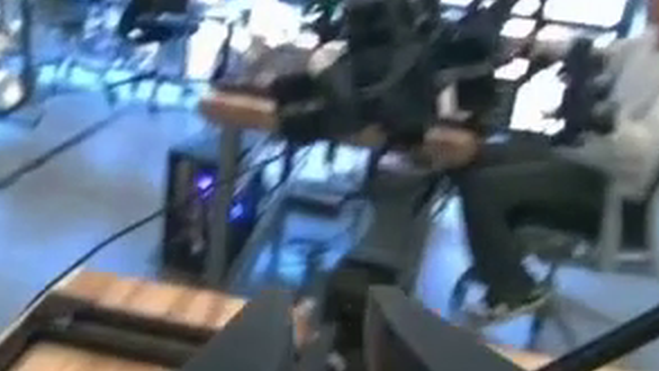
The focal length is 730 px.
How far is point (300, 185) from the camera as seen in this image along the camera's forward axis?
314.4 cm

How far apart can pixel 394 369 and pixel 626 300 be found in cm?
324.1

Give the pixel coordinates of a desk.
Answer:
[448,145]

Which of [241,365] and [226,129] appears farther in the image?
[226,129]

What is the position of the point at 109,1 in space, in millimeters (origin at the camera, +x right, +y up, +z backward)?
(-1310, 1092, -4233)

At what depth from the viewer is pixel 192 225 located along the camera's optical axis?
2.599m

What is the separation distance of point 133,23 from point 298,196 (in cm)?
182.7

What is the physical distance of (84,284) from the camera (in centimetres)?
92.8

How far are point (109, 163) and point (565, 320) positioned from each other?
7.754ft

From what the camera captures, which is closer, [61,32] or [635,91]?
[635,91]

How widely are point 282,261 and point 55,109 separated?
2544mm

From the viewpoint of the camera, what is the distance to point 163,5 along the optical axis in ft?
13.815

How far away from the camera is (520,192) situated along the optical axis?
7.873 feet

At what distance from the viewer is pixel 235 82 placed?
86.03 inches

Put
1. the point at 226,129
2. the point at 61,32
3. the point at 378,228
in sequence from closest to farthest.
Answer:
the point at 378,228 → the point at 226,129 → the point at 61,32

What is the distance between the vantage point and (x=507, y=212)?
242.2 centimetres

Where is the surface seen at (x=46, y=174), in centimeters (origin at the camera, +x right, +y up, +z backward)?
(-142.6, 5.6, -355.0)

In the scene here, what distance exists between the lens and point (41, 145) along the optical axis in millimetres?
3923
